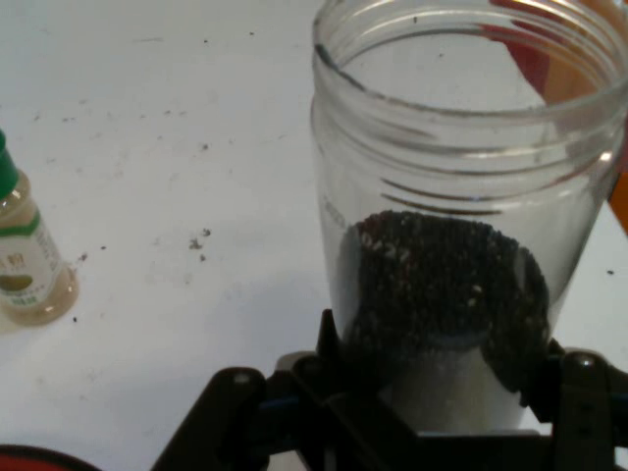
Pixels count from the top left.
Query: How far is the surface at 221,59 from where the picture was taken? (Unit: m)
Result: 0.487 m
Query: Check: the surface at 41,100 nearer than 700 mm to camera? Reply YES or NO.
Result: YES
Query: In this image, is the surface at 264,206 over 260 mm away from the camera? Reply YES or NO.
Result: YES
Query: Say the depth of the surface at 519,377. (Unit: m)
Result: 0.139 m
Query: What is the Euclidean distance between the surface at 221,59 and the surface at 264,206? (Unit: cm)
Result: 18.7 cm
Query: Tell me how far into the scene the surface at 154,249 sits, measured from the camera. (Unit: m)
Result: 0.338 m
